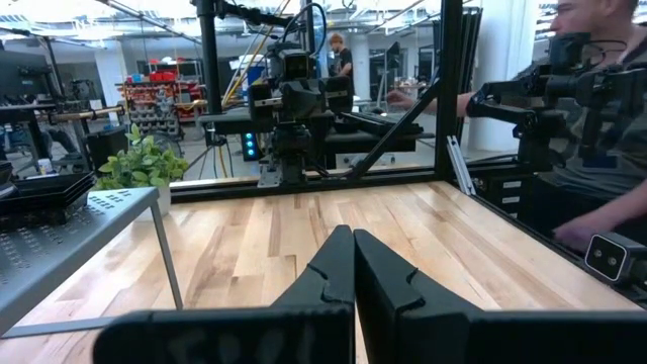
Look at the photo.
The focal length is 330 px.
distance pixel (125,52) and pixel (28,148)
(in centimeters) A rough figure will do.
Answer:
approx. 159 cm
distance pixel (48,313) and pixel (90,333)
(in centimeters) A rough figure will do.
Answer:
approx. 8 cm
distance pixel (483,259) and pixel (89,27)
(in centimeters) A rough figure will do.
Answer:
approx. 509 cm
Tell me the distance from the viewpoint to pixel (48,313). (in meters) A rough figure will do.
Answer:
approx. 0.39 m
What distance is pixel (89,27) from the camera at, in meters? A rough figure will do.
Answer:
approx. 3.94 m
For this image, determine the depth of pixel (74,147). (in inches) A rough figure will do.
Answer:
approx. 142 in
